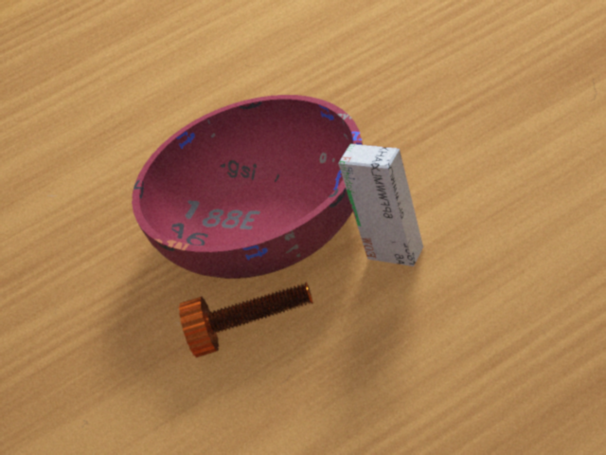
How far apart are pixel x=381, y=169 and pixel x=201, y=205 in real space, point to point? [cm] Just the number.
12.5

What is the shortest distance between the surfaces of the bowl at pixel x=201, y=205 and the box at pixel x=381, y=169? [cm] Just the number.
0.5

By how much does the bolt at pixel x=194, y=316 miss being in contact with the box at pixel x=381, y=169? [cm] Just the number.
3.2

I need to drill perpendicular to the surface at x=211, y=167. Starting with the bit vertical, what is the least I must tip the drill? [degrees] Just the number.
53

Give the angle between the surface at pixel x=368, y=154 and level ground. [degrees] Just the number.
0

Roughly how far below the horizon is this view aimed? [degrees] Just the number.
40

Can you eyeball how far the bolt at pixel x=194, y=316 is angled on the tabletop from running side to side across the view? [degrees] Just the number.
9

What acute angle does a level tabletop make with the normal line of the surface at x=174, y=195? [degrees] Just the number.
34

